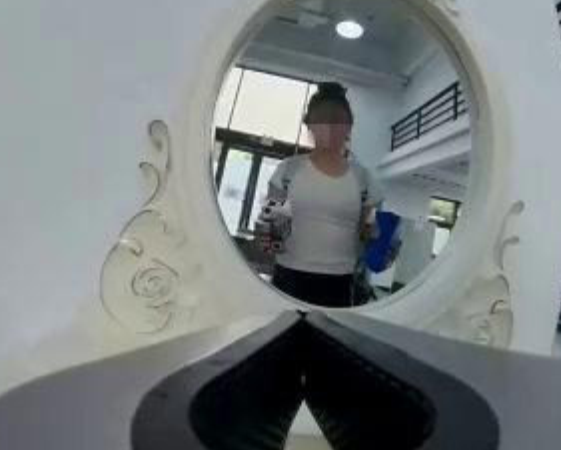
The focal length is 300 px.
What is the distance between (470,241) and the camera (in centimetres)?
42.3

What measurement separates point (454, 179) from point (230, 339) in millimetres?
478

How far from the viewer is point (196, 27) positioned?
1.277 ft

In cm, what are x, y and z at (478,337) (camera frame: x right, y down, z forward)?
(30.5, 18.8, 42.2)

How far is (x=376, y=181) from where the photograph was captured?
0.474 meters

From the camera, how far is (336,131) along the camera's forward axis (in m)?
0.474

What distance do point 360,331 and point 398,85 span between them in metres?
0.488

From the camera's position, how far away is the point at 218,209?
1.381ft

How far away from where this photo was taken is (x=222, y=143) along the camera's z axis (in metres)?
0.432

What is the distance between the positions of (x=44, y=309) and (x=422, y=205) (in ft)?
2.025

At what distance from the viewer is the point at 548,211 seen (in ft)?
1.551

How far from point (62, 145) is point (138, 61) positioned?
0.572 ft

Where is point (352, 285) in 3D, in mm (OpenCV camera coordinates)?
(108, 93, 458)

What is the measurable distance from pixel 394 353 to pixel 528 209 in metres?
0.575

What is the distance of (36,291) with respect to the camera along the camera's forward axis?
1.342ft

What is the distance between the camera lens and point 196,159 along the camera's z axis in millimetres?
405

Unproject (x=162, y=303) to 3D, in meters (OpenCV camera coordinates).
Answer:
(-0.163, 0.112, 0.414)

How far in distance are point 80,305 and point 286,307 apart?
30.2 centimetres
